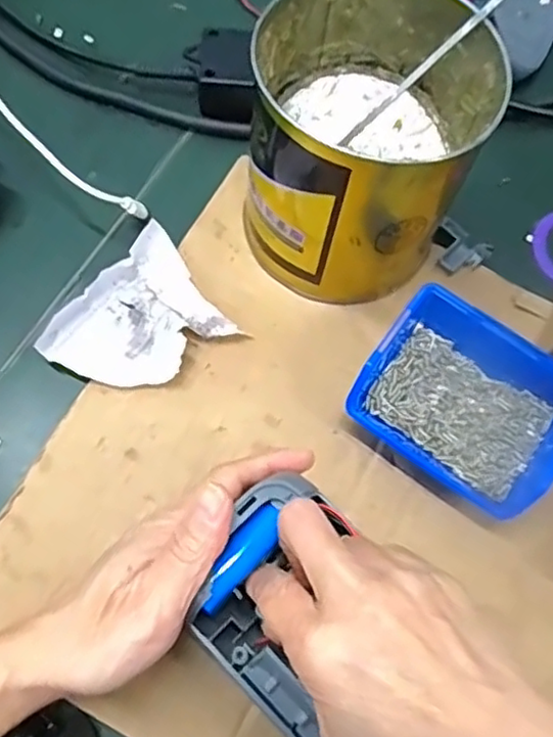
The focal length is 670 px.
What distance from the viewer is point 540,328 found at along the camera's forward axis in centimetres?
41.2

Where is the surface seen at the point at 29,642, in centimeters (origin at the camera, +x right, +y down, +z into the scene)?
(-10.0, 11.1, 26.6)

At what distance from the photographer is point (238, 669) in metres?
0.289

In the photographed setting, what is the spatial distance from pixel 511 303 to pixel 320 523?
219 mm

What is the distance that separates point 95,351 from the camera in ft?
1.257

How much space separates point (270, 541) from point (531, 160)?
32.6cm

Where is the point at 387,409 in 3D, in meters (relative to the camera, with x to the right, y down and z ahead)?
(0.062, 0.023, 0.375)

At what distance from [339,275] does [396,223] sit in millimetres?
54

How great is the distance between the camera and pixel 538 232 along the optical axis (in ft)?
1.452

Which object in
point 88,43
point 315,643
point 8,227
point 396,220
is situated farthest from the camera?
point 88,43

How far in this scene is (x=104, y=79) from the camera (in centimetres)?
45.6

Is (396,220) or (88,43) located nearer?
(396,220)

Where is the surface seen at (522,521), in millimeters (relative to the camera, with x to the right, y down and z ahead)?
(136, 85, 373)

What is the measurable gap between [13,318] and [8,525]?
124mm

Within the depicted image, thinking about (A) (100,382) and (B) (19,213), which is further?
(B) (19,213)

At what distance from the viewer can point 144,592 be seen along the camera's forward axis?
264mm

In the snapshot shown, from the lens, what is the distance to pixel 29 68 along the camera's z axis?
0.468m

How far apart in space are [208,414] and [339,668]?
0.175 m

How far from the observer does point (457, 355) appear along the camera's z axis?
0.391 meters

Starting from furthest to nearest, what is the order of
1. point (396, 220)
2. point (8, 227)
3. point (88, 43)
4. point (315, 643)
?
point (88, 43) → point (8, 227) → point (396, 220) → point (315, 643)

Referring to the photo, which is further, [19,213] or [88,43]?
[88,43]

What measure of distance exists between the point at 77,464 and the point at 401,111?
0.884 ft

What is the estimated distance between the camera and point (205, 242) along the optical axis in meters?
0.417
